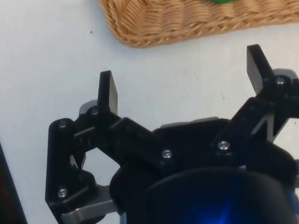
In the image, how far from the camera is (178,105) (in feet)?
1.671

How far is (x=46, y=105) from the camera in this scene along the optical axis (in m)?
0.533

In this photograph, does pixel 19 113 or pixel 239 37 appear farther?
pixel 19 113

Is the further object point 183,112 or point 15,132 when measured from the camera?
point 15,132

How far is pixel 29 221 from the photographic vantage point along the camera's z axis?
0.629 metres

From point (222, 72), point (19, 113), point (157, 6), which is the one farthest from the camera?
point (19, 113)

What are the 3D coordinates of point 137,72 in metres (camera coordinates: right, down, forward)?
(-0.016, -0.052, 0.497)

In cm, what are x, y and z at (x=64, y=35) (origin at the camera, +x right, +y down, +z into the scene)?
(-10.9, -9.8, 48.7)

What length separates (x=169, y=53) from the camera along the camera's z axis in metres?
0.481

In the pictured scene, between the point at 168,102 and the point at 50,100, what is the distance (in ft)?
0.542

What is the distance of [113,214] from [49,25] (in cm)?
30.5

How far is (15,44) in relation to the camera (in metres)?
0.500

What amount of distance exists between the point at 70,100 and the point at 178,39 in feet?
0.622

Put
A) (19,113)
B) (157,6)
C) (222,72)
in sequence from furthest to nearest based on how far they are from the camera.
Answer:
(19,113)
(222,72)
(157,6)

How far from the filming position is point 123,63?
494mm

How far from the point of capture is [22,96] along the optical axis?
53.2cm

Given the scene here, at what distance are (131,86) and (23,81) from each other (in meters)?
0.151

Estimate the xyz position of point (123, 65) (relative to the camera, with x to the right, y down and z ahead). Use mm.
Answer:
(-33, -60, 495)

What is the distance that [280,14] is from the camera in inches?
15.39

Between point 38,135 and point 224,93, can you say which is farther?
point 38,135

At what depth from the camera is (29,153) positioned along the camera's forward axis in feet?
1.874

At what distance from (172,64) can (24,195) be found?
1.065 ft

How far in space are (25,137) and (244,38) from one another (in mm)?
337
